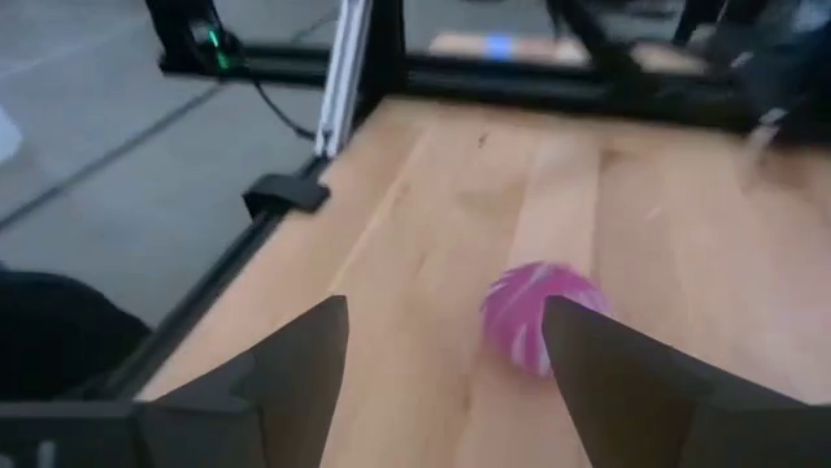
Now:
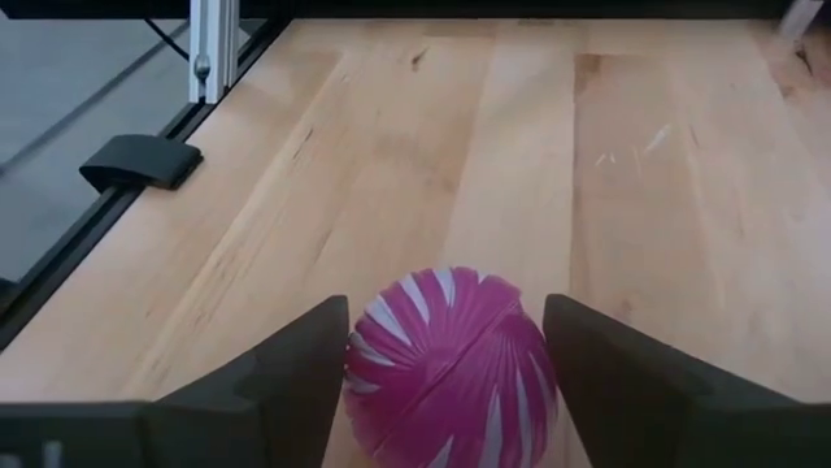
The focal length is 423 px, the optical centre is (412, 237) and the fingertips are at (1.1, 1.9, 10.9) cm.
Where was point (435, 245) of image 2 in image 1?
[499, 271]
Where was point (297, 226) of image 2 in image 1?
[403, 248]
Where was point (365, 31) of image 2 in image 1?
[440, 114]
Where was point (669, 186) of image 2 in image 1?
[660, 246]
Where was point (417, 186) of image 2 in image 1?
[485, 230]
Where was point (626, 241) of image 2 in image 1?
[629, 279]
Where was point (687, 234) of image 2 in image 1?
[669, 278]
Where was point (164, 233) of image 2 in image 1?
[308, 243]
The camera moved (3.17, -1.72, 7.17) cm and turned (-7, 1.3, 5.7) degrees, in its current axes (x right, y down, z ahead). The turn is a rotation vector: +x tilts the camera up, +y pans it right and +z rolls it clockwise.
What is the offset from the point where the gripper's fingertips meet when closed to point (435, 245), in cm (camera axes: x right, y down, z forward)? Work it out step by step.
In image 1: (499, 271)
Lens distortion: small
With the camera's turn undone = (499, 271) rotated by (7, -1.3, -5.7) degrees = (489, 211)
Parallax in x = 489 - 435 = 54 px
Pixels from centre = 489 - 412 = 77 px
Depth = (focal length * move right - pixels from centre * move ahead) / parallax = (423 * 3.17 - 77 * 7.17) / 54 = (1340.91 - 552.09) / 54 = 788.82 / 54 = 14.6 cm
Right of the camera = (x - centre x) * depth / focal length = (435 - 412) * 14.6 / 423 = 0.8 cm
Down from the camera = (y - centre y) * depth / focal length = (245 - 237) * 14.6 / 423 = 0.3 cm
Offset = (right, down, depth) - fingertips = (0.8, 0.3, 14.6) - (1.1, 1.9, 10.9) = (-0.3, -1.6, 3.7) cm
Is that point where the fingertips would close? no
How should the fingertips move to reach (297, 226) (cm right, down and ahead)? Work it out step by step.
In image 1: (403, 248)
Lens distortion: small
With the camera's turn undone = (403, 248) rotated by (7, -1.3, -5.7) degrees = (392, 198)
Parallax in x = 392 - 297 = 95 px
Pixels from centre = 392 - 412 = -20 px
Depth = (focal length * move right - pixels from centre * move ahead) / parallax = (423 * 3.17 - (-20) * 7.17) / 95 = (1340.91 - (-143.4)) / 95 = 1484.31 / 95 = 15.6 cm
Right of the camera = (x - centre x) * depth / focal length = (297 - 412) * 15.6 / 423 = -4.2 cm
Down from the camera = (y - centre y) * depth / focal length = (226 - 237) * 15.6 / 423 = -0.4 cm
Offset = (right, down, depth) - fingertips = (-4.2, -0.4, 15.6) - (1.1, 1.9, 10.9) = (-5.3, -2.3, 4.7) cm
Is that point where the fingertips would close? no
